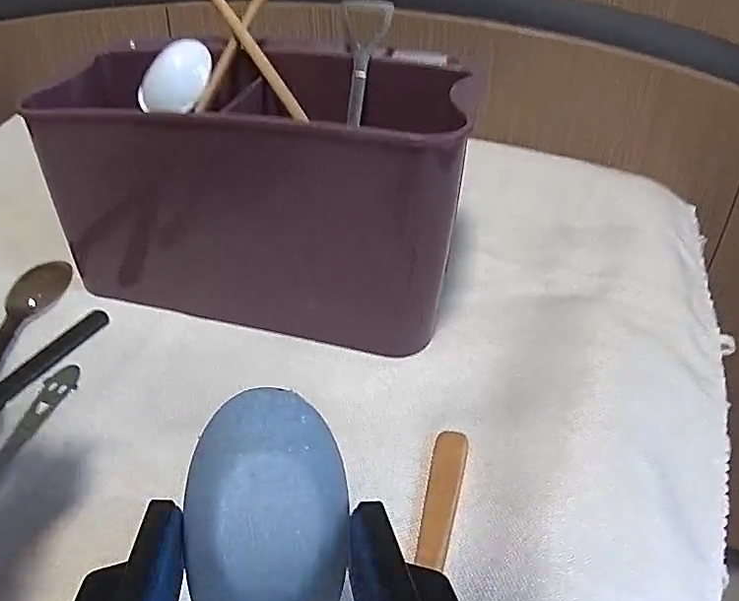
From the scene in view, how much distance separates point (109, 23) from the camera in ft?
1.417

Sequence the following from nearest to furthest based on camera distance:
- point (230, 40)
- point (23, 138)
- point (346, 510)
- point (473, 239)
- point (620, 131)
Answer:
point (346, 510) → point (230, 40) → point (473, 239) → point (620, 131) → point (23, 138)

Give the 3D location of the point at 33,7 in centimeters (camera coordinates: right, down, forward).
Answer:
(-28.4, -27.3, 43.7)

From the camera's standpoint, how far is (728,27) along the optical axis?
0.314 meters

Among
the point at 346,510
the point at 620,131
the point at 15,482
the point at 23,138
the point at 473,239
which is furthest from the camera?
the point at 23,138

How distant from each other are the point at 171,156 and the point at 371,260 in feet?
0.280

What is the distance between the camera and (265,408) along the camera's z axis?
0.403 ft

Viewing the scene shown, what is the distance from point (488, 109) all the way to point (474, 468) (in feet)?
0.905

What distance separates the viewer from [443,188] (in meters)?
0.207

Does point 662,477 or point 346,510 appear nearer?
point 346,510

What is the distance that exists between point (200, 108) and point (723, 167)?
348 millimetres

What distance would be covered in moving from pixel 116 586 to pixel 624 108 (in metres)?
0.404

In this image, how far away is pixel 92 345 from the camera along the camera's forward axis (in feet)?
0.847

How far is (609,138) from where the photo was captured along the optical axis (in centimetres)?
39.1

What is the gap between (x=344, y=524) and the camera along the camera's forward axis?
0.376 ft

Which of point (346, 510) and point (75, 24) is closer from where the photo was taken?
point (346, 510)

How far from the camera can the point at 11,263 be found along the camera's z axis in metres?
0.303

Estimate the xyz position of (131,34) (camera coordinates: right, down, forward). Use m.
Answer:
(-0.185, -0.223, 0.437)

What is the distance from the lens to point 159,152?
216mm

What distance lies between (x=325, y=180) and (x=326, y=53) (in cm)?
8.2

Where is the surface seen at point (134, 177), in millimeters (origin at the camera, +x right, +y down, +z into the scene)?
(-92, -51, 227)

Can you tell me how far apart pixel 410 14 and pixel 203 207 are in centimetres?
23.9

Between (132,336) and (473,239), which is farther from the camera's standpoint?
(473,239)
